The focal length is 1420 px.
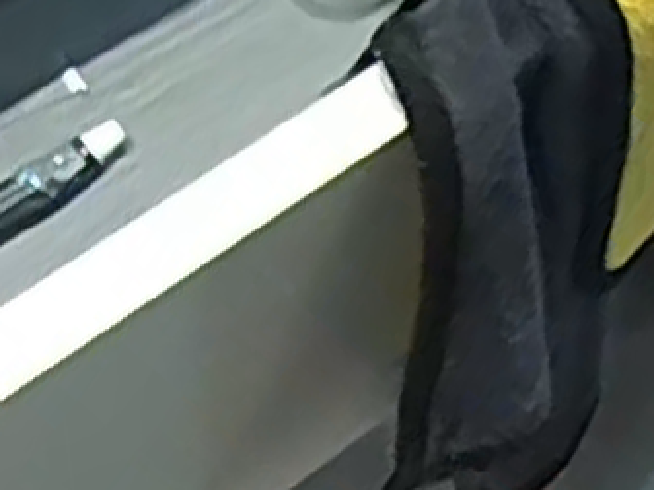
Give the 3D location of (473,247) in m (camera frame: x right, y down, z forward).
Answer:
(0.036, 0.001, 0.351)

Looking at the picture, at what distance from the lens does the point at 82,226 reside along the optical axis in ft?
1.671

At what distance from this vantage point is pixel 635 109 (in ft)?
1.176

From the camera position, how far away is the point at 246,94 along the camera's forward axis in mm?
537

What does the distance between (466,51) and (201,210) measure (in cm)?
6.9

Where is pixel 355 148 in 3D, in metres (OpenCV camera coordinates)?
(0.006, -0.022, 0.324)

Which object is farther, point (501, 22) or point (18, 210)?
point (18, 210)

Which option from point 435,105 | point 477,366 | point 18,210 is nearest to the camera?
point 435,105

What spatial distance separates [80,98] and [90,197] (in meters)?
0.042

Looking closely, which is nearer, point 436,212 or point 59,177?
point 436,212

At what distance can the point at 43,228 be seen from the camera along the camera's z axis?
506 millimetres

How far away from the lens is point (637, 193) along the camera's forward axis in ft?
1.308

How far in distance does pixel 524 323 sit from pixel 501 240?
0.038 metres

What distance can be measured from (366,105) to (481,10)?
34 millimetres

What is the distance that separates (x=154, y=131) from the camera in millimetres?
528

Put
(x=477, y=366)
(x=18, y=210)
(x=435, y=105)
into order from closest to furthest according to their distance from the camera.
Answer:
(x=435, y=105), (x=477, y=366), (x=18, y=210)

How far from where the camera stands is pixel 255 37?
546 millimetres

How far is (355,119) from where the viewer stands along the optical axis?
32.5 cm

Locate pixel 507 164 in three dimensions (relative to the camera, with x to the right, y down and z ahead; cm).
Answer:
(4.2, -1.9, 33.5)

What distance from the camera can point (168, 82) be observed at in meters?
0.538

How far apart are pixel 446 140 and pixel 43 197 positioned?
0.731 ft

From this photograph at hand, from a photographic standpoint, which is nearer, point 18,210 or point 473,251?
point 473,251

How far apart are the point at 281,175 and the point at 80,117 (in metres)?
0.224
